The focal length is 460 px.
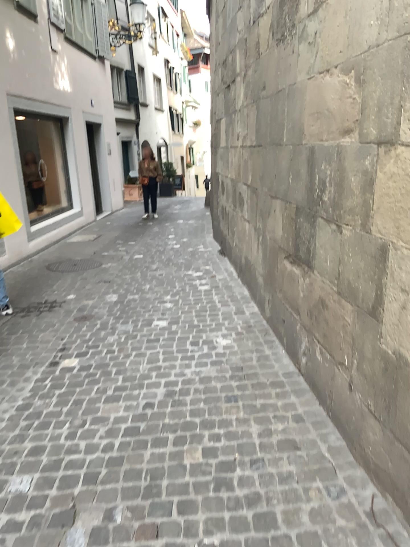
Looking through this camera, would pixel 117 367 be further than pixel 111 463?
Yes

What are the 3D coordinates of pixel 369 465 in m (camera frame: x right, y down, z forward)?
(0.68, 0.81, 1.87)

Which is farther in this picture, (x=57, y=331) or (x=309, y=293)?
(x=57, y=331)

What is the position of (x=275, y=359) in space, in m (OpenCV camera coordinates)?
(0.48, 0.62, 3.08)

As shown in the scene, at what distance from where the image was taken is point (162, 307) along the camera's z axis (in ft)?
13.9

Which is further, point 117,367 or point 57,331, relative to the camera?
point 57,331

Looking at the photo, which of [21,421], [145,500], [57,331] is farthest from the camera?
[57,331]

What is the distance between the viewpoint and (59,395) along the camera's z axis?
2.83m

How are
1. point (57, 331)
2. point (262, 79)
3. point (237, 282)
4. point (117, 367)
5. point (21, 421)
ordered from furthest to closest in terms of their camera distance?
point (237, 282) > point (57, 331) > point (262, 79) > point (117, 367) > point (21, 421)

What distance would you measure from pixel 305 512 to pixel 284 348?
145 cm

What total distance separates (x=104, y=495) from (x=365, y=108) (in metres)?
1.94

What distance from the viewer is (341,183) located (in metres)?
2.11

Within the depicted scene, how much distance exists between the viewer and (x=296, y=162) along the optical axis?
2748 millimetres

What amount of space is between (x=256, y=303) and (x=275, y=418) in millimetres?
1777

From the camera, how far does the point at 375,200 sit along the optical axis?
1.78 m

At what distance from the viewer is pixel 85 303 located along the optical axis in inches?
177

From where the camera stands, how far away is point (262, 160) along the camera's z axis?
11.7 feet

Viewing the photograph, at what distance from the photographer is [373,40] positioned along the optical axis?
1.73 m

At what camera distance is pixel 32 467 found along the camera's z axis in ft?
7.23

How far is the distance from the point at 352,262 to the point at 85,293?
342cm

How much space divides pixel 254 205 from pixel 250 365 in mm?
1538

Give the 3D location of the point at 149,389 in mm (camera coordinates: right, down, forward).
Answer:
(-336, 746, 2807)

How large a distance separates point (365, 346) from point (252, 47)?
294 centimetres
